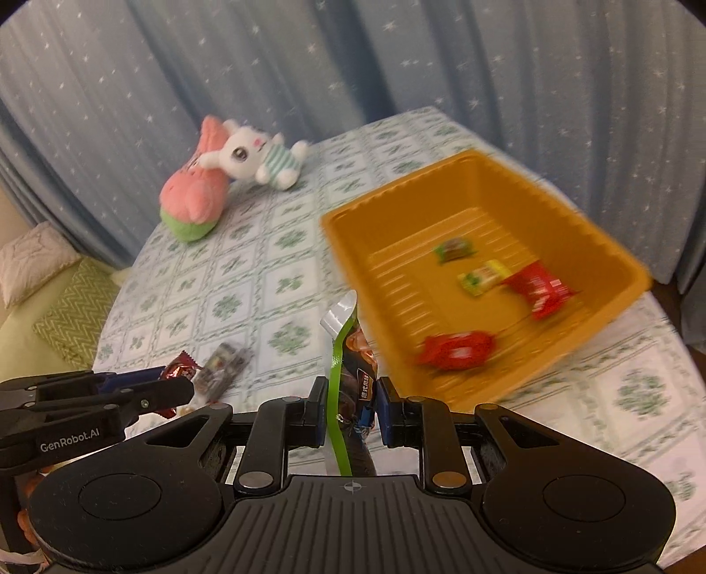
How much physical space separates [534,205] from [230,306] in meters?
0.390

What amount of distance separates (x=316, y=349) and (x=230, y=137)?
45.2 centimetres

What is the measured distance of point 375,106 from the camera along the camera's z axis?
71.6 cm

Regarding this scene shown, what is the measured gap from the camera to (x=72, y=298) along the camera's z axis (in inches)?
38.20

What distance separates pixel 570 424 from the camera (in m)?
0.198

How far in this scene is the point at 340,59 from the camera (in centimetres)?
60.3

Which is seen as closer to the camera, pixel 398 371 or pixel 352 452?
pixel 352 452

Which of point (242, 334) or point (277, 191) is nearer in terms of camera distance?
point (242, 334)

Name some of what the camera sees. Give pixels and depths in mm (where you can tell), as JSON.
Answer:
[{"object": "pouch", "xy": [351, 388], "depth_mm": 126}, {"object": "tray", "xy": [353, 238]}]

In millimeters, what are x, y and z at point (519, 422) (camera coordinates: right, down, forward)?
(45, 31, 77)

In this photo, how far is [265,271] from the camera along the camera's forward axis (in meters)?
0.445

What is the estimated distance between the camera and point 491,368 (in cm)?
25.3

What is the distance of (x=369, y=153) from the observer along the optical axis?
0.574 meters

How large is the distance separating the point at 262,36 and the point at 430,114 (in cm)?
45.5

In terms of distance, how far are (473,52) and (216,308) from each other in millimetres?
798

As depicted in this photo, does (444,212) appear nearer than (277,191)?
Yes

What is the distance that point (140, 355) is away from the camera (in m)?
0.449

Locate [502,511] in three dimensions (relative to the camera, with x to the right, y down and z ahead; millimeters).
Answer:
(26, 36, 45)
